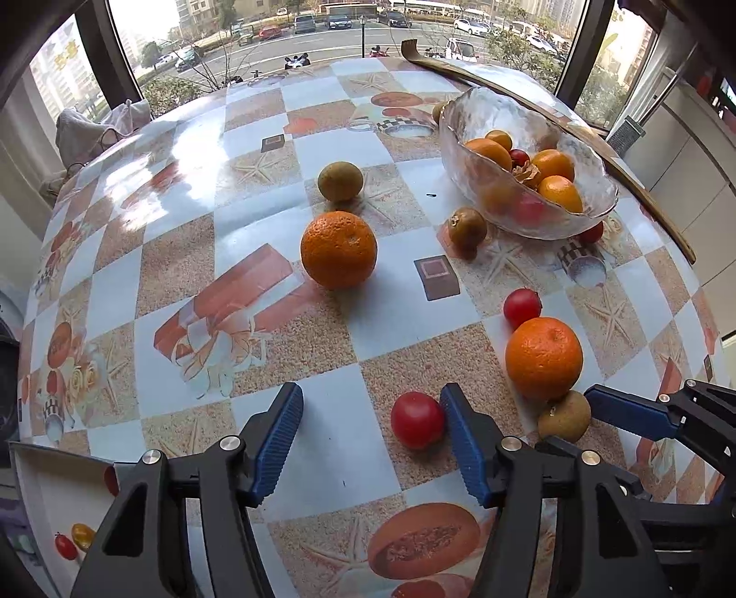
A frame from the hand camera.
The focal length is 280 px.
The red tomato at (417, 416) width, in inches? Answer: 0.8 in
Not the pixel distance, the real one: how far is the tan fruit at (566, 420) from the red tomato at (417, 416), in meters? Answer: 0.069 m
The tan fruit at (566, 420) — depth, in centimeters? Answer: 9.8 cm
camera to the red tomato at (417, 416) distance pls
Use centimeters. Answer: 10.4 cm
